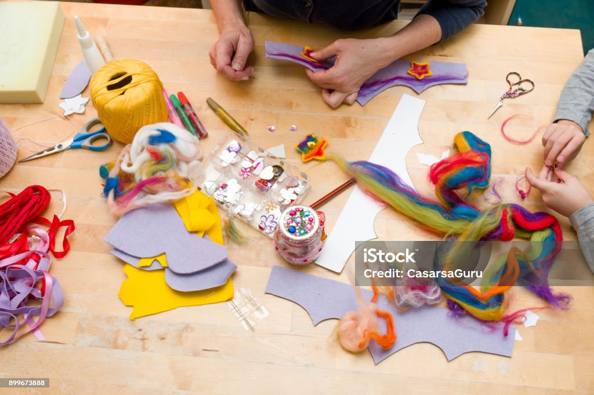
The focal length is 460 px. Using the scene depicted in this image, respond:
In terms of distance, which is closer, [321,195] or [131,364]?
[131,364]

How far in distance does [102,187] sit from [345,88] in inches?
24.9

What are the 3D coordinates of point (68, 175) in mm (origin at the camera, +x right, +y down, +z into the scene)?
(-544, -52, 1095)

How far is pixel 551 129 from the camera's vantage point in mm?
1088

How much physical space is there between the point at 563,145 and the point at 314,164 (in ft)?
1.88

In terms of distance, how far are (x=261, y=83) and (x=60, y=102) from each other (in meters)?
0.52

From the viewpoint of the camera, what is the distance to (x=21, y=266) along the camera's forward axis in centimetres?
96

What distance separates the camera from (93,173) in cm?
110

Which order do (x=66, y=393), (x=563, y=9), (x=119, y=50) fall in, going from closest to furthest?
(x=66, y=393) < (x=119, y=50) < (x=563, y=9)

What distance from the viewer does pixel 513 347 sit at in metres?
0.91

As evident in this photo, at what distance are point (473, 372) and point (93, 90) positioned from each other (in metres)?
0.99

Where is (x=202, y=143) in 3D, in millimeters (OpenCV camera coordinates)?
(-231, -131, 1128)

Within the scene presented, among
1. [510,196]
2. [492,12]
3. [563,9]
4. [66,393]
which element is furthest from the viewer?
[563,9]

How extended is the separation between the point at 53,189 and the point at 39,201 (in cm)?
5

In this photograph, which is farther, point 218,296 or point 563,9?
point 563,9

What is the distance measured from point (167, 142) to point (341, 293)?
1.64ft

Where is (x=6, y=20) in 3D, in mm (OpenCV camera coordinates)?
(-777, -474, 1231)

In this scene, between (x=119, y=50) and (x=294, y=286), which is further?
(x=119, y=50)

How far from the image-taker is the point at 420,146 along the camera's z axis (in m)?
1.12

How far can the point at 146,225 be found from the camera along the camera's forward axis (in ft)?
3.33

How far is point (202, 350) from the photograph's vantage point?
91cm

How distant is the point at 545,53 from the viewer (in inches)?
49.0

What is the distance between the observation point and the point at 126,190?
1.03m
